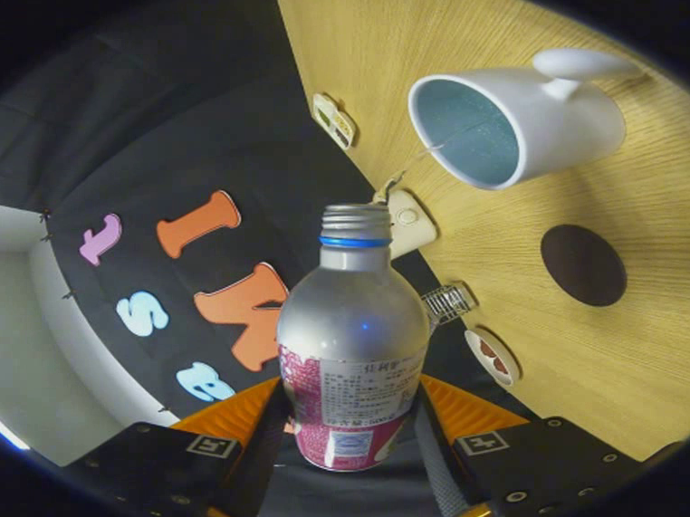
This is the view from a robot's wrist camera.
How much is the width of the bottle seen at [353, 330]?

2.3 in

